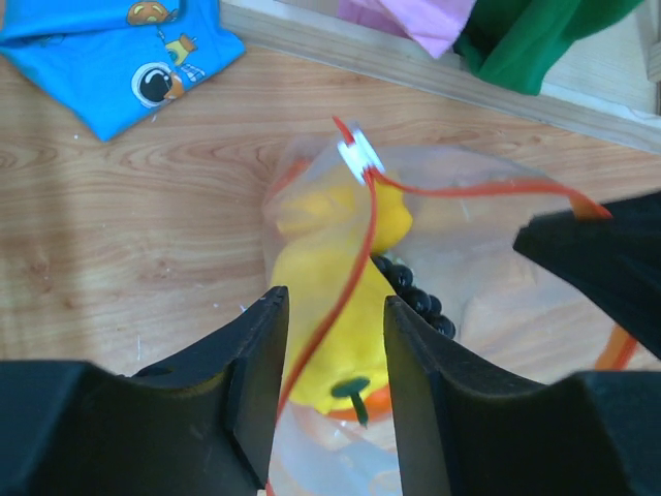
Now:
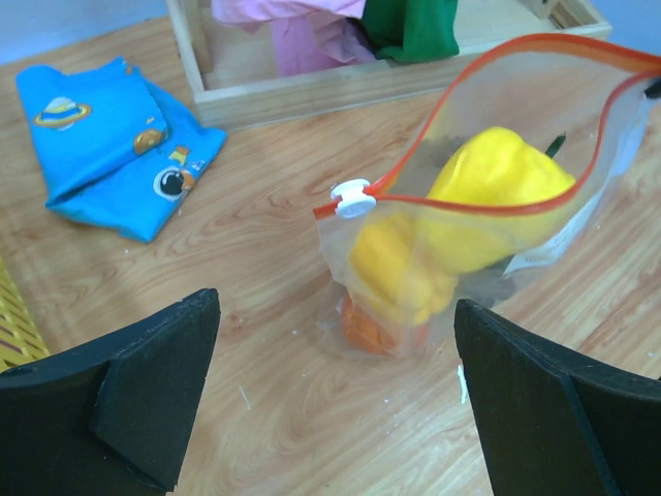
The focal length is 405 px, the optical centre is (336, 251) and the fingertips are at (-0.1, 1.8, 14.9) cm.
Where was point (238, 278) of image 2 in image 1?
[183, 224]
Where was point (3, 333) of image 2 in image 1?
out of view
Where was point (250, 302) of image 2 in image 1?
[185, 255]
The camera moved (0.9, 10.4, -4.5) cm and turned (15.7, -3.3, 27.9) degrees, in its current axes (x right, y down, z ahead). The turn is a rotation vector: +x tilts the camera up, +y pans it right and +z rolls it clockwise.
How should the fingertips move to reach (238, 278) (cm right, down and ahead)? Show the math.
Match in image 1: (183, 224)
Lens distortion: small
Without the rotation = (183, 224) rotated by (-15.7, 3.3, -27.9) degrees = (235, 403)
Shift in y = 403 - 278 = 125 px
Pixels from centre = 403 - 251 = 152 px
Depth = (focal length * move down - pixels from centre * move ahead) / shift = (405 * 10.4 - 152 * (-4.5)) / 125 = (4212 - (-684)) / 125 = 4896 / 125 = 39.2 cm
Right of the camera = (x - centre x) * depth / focal length = (238 - 336) * 39.2 / 405 = -9.5 cm
Down from the camera = (y - centre y) * depth / focal length = (278 - 251) * 39.2 / 405 = 2.6 cm
Offset = (right, down, depth) - fingertips = (-9.5, 2.6, 39.2) - (-0.1, 1.8, 14.9) = (-9.4, 0.8, 24.3) cm
Would the fingertips close on that exact spot? no
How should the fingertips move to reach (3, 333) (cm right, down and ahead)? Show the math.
Match in image 1: out of view, so can't triangulate
Estimated depth ≈ 26.4 cm
Right of the camera ≈ -22.1 cm
Down from the camera ≈ 5.4 cm
Offset = (right, down, depth) - fingertips = (-22.1, 5.4, 26.4) - (-0.1, 1.8, 14.9) = (-22.0, 3.6, 11.5) cm
Would the fingertips close on that exact spot? no
